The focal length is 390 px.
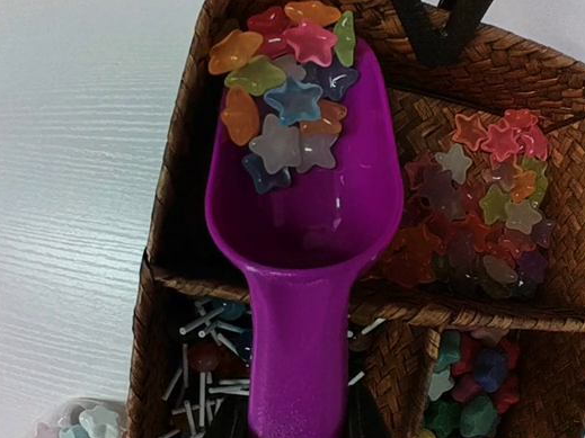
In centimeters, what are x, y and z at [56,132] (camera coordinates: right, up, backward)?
(-13.8, 5.1, -19.5)

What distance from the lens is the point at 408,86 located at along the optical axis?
18.5 cm

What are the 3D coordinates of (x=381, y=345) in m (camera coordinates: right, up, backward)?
(0.039, -0.055, -0.160)

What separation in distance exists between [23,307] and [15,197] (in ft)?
0.218

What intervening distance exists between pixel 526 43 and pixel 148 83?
0.190 meters

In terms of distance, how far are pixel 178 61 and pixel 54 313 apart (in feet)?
0.530

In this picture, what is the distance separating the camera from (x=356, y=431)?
0.244 feet

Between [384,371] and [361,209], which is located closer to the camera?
[361,209]

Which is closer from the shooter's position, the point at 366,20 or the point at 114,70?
the point at 366,20

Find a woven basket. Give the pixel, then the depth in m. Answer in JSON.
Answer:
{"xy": [565, 72], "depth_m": 0.131}

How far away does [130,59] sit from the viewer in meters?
0.200

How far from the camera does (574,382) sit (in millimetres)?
137

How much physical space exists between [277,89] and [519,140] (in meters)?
0.143

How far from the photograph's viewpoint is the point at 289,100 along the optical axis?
134 mm

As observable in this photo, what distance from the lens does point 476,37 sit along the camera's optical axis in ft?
0.418

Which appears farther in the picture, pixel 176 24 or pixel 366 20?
pixel 176 24

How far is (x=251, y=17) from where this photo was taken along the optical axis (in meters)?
0.135

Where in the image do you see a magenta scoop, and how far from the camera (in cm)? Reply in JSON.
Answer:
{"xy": [294, 226], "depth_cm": 13.3}

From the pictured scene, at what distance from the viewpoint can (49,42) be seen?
7.80 inches
